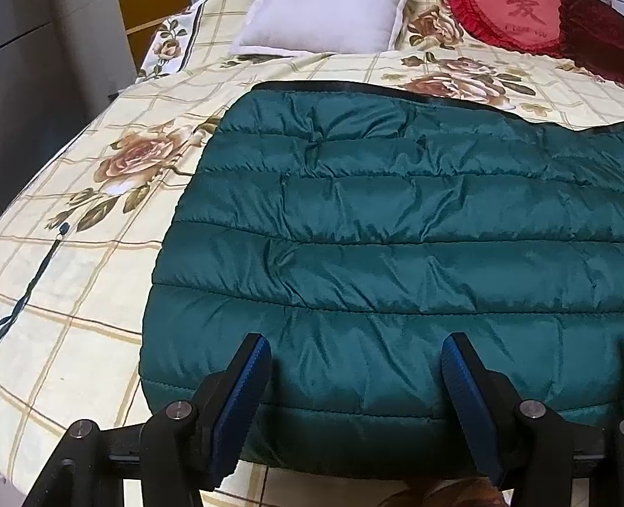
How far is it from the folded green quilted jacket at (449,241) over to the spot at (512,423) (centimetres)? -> roughly 10.7 centimetres
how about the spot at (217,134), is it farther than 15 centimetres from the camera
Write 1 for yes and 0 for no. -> 1
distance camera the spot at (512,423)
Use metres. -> roughly 0.065 metres
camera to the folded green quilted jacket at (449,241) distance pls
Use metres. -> roughly 0.160 metres
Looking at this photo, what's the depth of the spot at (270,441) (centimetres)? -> roughly 14.0 centimetres
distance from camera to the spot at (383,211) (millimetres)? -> roughly 173 millimetres
